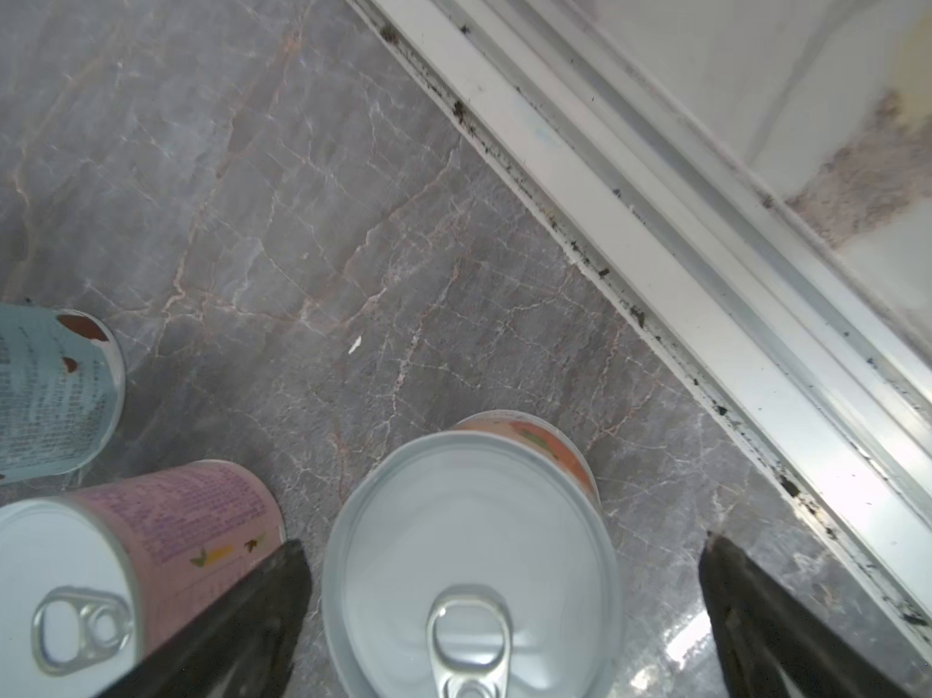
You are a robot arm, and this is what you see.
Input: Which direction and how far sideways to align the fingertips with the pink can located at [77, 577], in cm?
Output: Maybe 12.4cm to the left.
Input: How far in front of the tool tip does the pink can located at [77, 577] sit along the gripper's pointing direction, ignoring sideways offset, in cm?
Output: It's 1.4cm.
